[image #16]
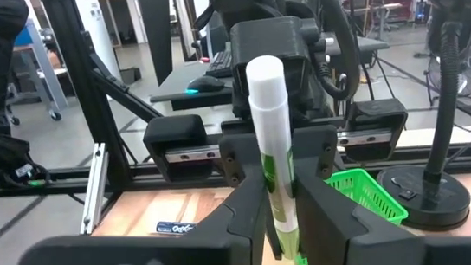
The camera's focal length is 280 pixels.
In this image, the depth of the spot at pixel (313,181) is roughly 9 centimeters.
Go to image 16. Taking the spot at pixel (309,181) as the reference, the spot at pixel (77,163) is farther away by 242 centimeters.
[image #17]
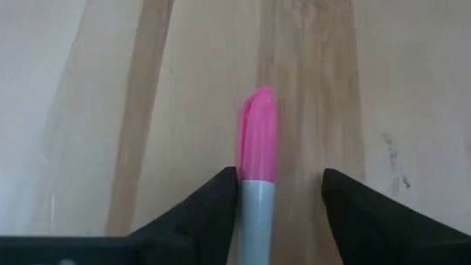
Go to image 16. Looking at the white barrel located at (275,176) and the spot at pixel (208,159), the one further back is the spot at pixel (208,159).
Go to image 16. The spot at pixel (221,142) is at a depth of 19 centimeters.
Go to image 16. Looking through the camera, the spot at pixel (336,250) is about 6 centimeters away.
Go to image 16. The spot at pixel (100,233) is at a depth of 46 centimeters.
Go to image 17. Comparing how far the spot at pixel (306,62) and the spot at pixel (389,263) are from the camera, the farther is the spot at pixel (306,62).
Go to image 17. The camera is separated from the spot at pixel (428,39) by 12 centimeters.
